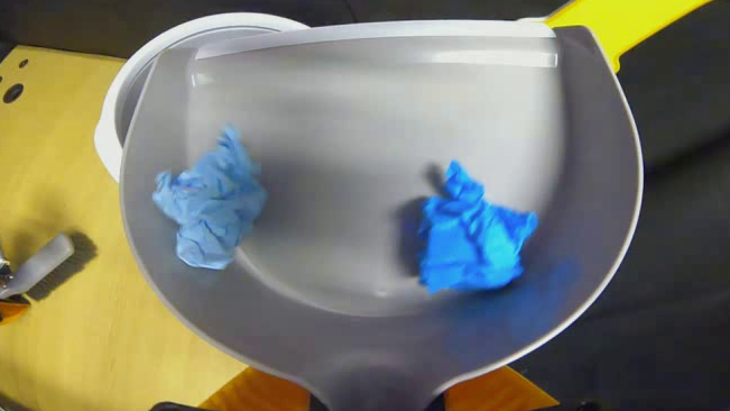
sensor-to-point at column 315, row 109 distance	171 mm
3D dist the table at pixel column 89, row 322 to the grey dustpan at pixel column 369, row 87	493 mm
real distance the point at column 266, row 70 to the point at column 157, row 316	396 mm
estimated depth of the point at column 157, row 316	391 mm
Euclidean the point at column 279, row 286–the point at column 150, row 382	375 mm
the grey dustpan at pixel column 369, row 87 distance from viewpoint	166 mm
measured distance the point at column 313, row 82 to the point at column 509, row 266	135 mm
